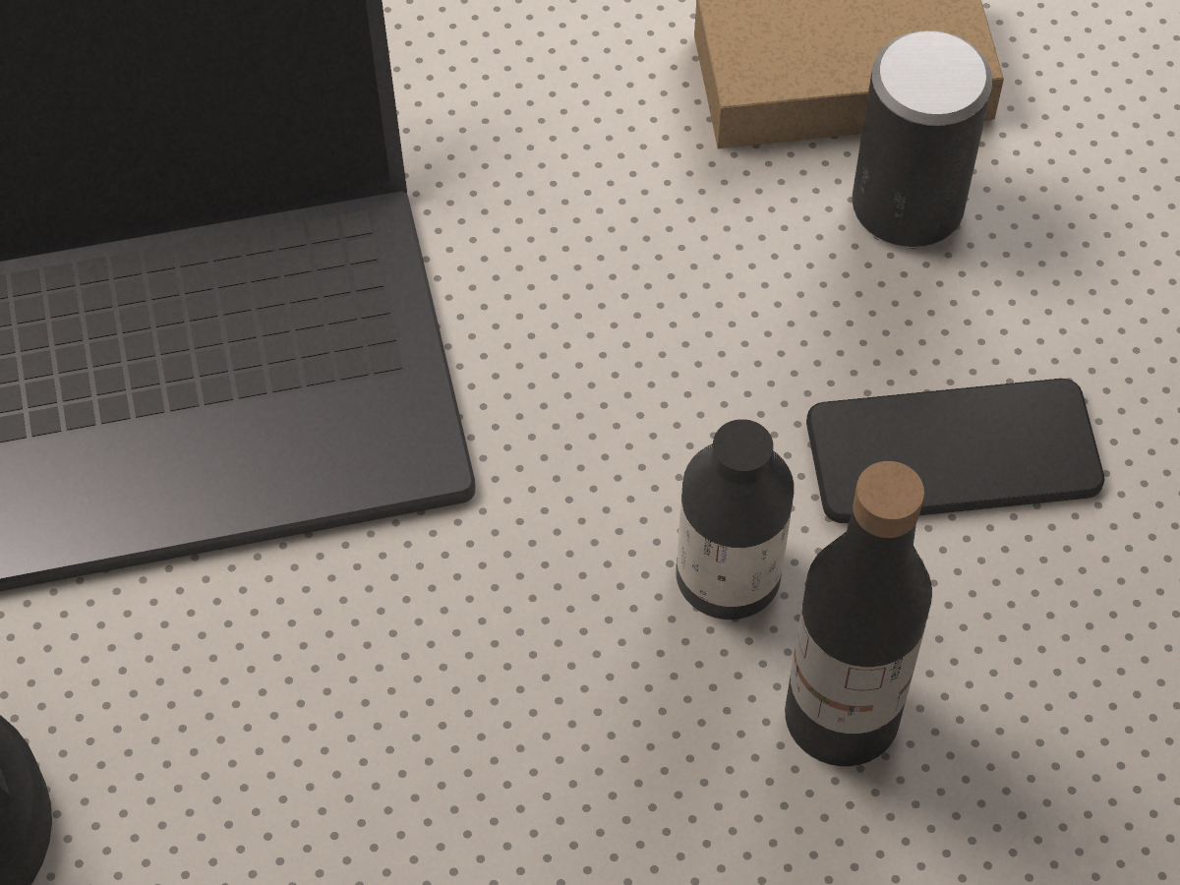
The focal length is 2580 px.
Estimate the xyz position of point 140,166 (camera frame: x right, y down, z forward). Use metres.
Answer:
(-0.253, -0.155, 1.451)

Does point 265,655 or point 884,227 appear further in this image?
point 884,227

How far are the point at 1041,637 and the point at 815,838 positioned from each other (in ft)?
0.56

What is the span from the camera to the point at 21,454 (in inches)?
55.29

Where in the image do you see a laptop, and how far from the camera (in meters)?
[207,284], 1.463 meters

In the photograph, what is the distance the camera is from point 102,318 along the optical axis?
4.758 ft

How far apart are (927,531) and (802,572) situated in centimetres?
7.4

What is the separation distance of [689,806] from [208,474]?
32.0 cm

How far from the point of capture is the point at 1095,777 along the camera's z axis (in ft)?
4.34

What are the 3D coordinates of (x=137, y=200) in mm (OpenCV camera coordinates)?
(-257, -138, 1464)

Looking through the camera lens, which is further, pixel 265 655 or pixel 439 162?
pixel 439 162

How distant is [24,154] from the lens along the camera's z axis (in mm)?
1430

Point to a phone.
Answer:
(962, 445)

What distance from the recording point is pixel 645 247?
1495 millimetres

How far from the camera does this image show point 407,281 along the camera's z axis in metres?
1.47

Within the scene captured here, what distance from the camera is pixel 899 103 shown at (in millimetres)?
1396

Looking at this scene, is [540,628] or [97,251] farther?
[97,251]

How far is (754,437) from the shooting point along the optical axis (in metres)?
1.27

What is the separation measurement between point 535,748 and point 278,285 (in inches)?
12.51
